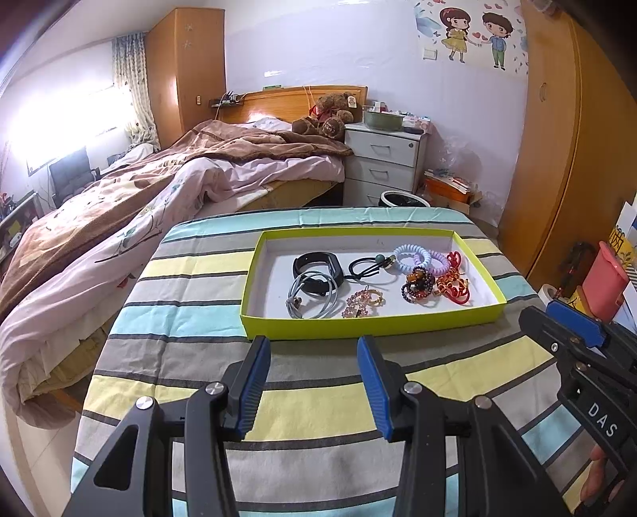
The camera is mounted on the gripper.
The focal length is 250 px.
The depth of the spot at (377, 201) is 129.2 centimetres.
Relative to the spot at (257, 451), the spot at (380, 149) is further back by 93.9 centimetres.
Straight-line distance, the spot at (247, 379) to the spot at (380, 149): 126.6 centimetres.
